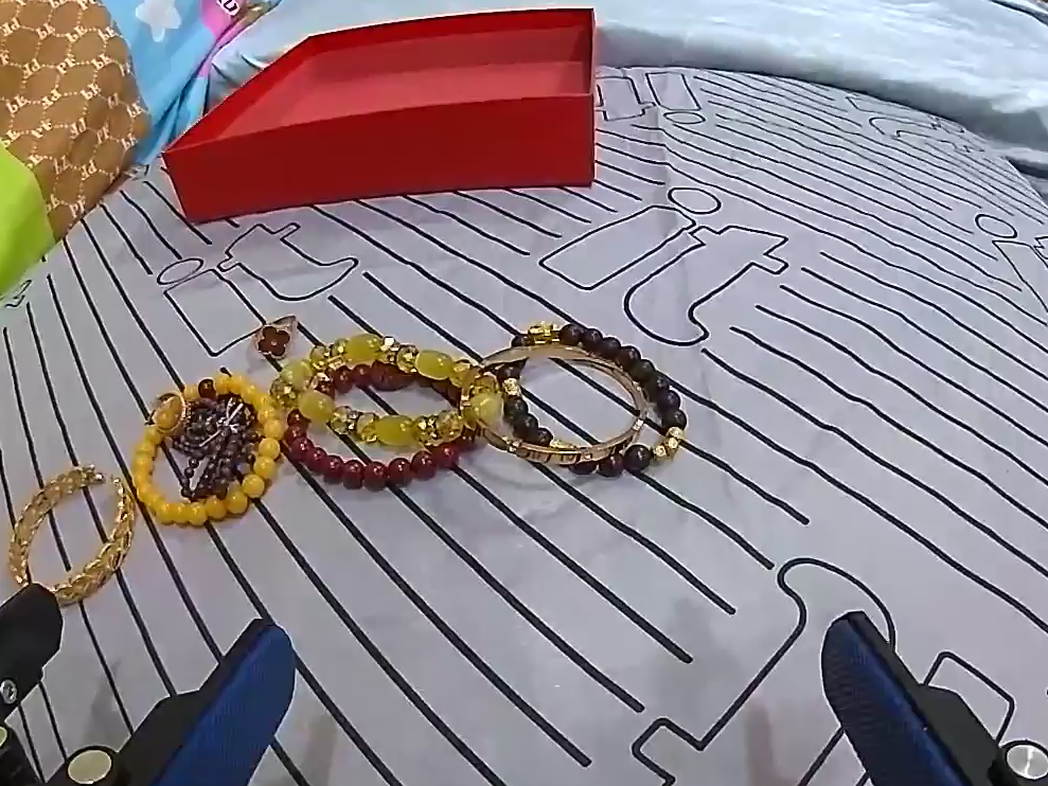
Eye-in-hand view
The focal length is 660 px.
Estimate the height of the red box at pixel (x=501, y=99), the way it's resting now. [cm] It's 5.0 centimetres tall.
